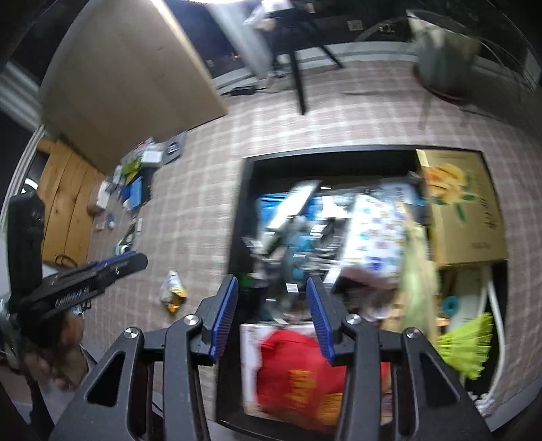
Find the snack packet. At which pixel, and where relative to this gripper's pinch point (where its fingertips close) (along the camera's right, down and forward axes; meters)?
(173, 288), offset (-0.148, 0.059, 0.154)

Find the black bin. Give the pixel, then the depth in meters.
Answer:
(245, 204), 0.239 meters

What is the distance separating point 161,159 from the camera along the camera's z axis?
1.332 feet

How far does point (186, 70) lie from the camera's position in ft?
0.932

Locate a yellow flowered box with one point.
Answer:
(461,207)

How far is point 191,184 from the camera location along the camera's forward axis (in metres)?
0.349

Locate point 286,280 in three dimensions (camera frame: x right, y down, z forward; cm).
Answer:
(1.4, 5.1, 19.3)

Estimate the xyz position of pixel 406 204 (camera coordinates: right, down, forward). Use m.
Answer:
(0.149, -0.024, 0.196)

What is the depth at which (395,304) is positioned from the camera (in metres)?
0.145

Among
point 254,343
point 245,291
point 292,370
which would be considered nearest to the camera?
point 292,370

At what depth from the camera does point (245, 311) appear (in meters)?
0.214

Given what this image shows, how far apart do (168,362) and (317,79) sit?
43.8 centimetres

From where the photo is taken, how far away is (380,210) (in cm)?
16.5

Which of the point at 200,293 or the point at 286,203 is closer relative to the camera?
the point at 286,203

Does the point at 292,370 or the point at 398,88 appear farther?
the point at 398,88

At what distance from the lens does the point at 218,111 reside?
37.1 cm

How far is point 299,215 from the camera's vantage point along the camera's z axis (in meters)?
0.226

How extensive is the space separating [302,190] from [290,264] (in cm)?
9.1

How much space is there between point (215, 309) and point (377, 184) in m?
0.219

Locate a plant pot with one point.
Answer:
(444, 64)

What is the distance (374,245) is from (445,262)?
0.227ft

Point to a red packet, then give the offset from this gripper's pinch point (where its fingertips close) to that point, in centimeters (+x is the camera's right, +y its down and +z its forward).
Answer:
[298, 366], offset (1.9, 6.9, 0.1)
